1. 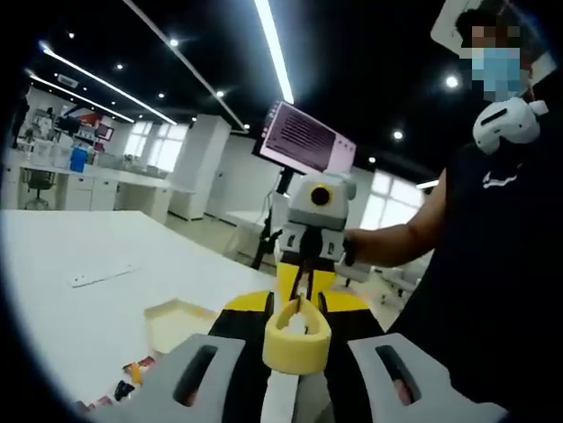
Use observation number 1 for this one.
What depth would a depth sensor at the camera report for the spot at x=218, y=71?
Approximately 255.2 cm.
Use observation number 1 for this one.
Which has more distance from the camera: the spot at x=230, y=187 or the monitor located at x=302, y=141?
The spot at x=230, y=187.
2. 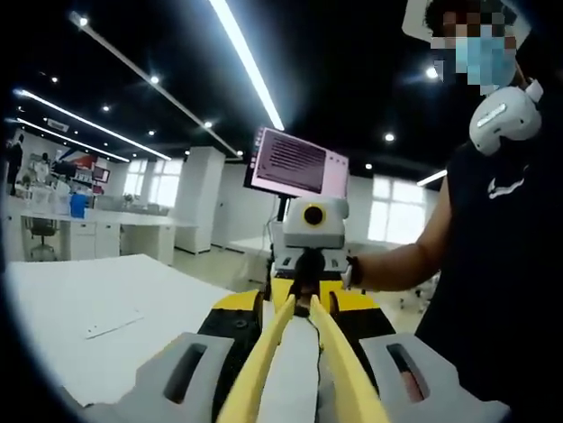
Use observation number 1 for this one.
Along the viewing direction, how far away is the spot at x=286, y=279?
Approximately 16.4 cm.
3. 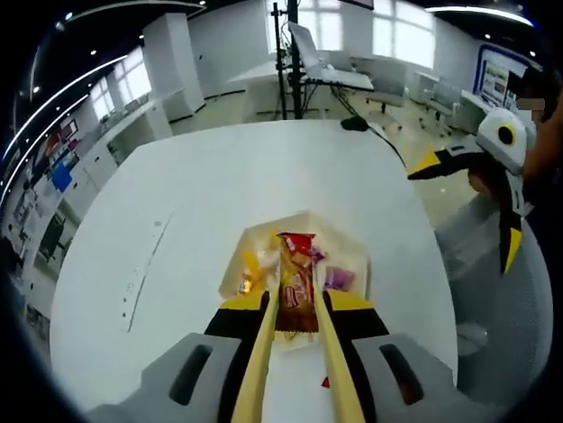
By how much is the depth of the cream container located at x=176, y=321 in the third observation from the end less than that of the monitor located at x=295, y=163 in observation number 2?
62.7 cm.
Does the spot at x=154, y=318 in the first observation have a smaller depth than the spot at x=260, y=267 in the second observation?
Yep.
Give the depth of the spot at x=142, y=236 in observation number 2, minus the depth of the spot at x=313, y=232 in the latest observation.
230.7 cm.
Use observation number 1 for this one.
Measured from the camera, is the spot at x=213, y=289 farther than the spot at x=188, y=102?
Nope.
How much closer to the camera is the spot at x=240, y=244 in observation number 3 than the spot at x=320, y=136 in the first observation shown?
71.6 cm.
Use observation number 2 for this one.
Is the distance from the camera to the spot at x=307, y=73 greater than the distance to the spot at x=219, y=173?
Nope.
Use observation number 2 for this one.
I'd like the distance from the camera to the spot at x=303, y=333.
Approximately 59.6 cm.
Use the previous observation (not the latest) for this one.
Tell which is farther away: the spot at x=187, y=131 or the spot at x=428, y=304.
The spot at x=187, y=131.
